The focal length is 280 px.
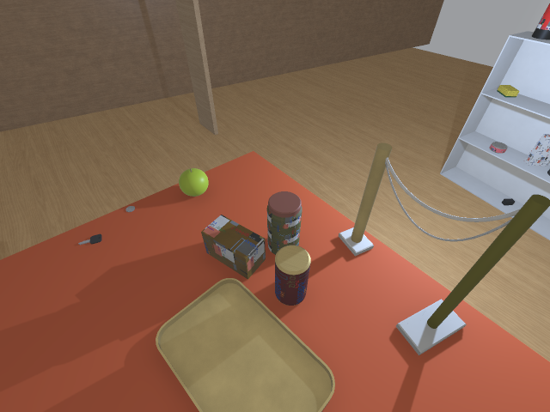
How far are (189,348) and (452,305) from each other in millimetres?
464

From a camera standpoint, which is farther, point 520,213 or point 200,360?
point 200,360

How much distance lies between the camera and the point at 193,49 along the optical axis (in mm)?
2093

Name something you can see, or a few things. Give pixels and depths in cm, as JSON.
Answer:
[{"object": "tray", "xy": [241, 356], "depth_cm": 50.7}, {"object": "can", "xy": [291, 274], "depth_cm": 49.8}, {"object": "box", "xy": [235, 245], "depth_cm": 59.4}, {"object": "jar", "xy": [284, 221], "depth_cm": 57.9}]

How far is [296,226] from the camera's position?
603 mm

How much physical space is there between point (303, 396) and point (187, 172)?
0.595 m

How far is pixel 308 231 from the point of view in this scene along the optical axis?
2.387 feet

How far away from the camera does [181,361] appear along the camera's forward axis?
0.501m

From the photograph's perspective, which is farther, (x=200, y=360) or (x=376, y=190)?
(x=376, y=190)

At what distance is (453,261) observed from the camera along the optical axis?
59.73 inches

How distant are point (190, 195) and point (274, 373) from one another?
0.505 meters

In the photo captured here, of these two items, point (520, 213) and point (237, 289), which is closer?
point (520, 213)

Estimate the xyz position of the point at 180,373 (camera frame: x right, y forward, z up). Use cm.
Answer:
(-16.2, 48.7, -28.9)

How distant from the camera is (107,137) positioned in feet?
8.040

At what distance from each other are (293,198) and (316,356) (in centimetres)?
30.0

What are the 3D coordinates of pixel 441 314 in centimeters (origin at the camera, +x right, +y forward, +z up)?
(29.3, 49.8, -19.1)

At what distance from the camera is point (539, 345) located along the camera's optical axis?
3.952ft

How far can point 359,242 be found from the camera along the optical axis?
0.682m
